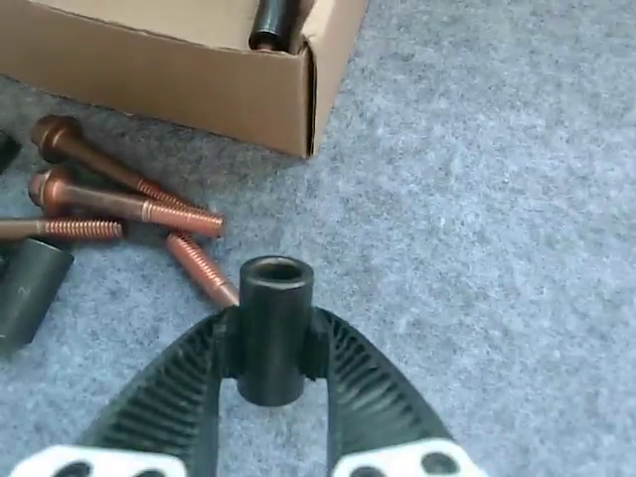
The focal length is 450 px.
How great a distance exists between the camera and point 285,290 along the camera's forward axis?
0.11m

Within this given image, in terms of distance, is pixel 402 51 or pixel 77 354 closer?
pixel 77 354

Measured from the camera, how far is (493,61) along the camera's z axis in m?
0.20

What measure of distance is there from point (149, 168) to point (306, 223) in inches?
2.66

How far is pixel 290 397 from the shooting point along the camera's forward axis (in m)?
0.12

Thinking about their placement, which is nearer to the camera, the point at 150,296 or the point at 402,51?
the point at 150,296

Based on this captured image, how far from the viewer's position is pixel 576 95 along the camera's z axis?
0.20 meters

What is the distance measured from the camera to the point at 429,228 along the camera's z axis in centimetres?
17.6

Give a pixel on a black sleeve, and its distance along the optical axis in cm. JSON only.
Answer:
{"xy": [270, 322], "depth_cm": 11.1}

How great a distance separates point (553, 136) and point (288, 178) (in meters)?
0.11

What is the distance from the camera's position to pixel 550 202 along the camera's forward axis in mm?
180

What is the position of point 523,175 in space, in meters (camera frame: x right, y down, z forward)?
(0.085, -0.022, 0.184)

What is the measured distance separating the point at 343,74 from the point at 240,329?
0.13m

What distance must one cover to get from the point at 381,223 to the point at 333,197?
0.02 metres

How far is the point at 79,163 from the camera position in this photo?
17.6 cm

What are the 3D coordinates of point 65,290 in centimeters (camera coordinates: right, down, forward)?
(-9.0, 2.2, 16.6)

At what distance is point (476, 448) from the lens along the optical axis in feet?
0.49

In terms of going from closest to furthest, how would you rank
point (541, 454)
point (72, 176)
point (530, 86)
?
point (541, 454), point (72, 176), point (530, 86)
